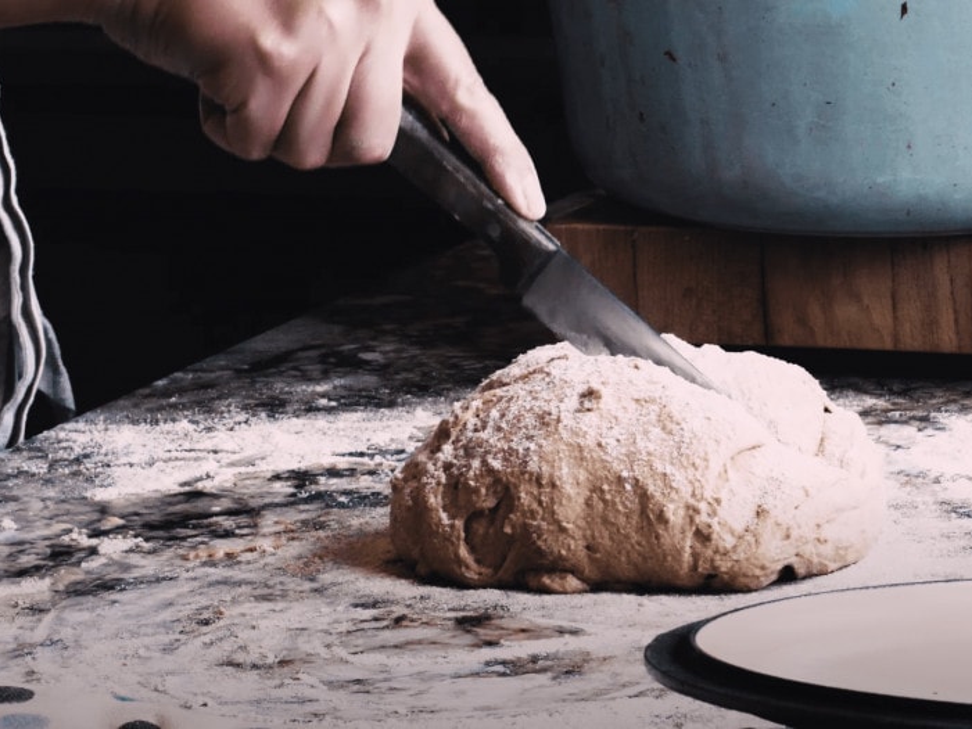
**Please work out how wide the knife at (531, 257) is.
[1] 49 mm
[2] 23 mm**
[2]

**What depth would a depth sensor at the camera report for the dough at (637, 476)?
[1] 987 mm
[2] 581 mm**
[1]

**Report the depth value at the wooden trivet.
[1] 2733 mm
[2] 1282 mm**
[2]

**Please compute the straight-line distance between the dough at (637, 476) and the knife at (531, 257).
[1] 192 mm
[2] 105 mm**
[2]

